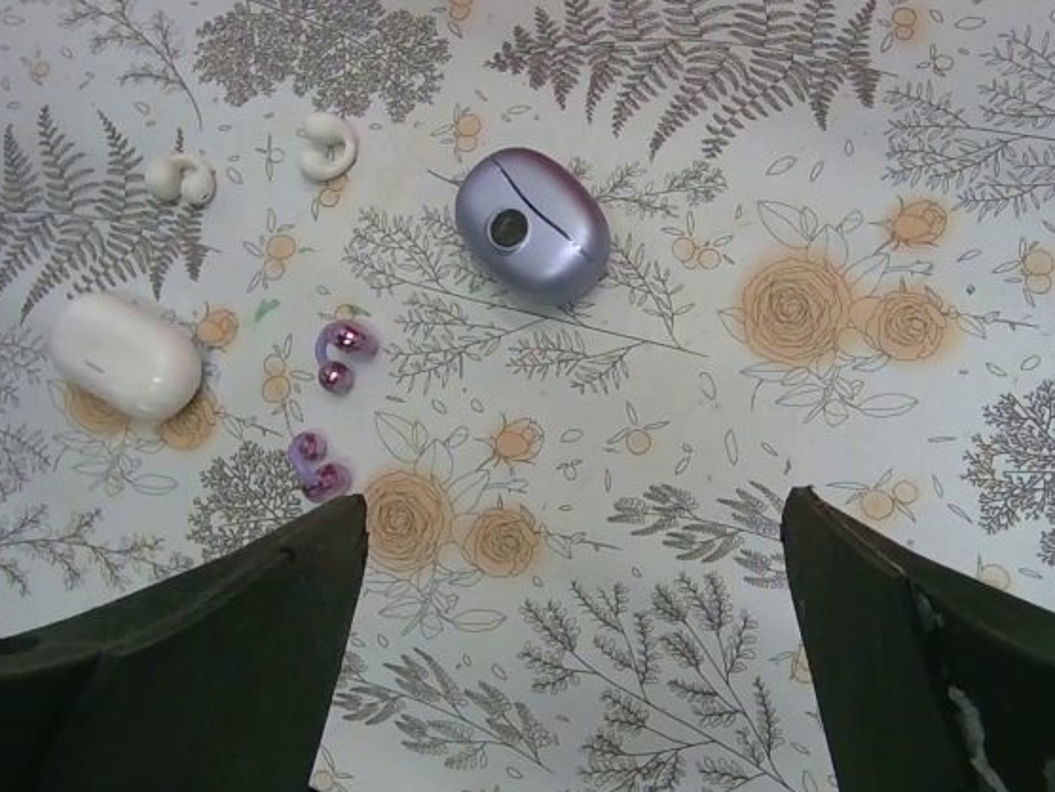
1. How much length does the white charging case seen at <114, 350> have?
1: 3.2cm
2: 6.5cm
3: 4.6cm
2
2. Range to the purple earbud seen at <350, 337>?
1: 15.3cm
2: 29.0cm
2
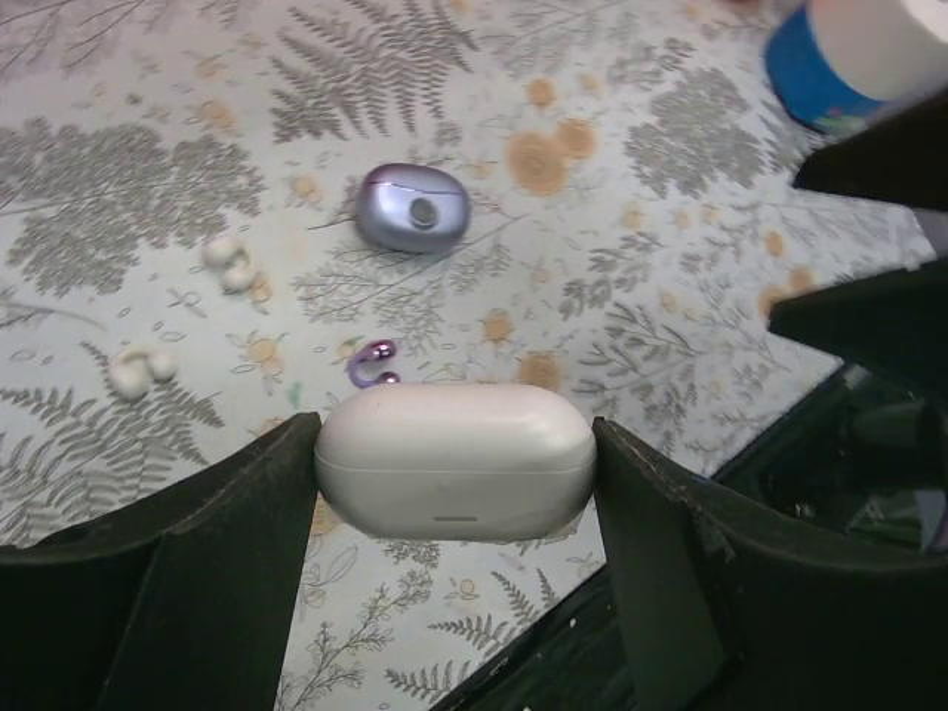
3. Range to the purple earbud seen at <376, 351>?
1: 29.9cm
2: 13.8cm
1
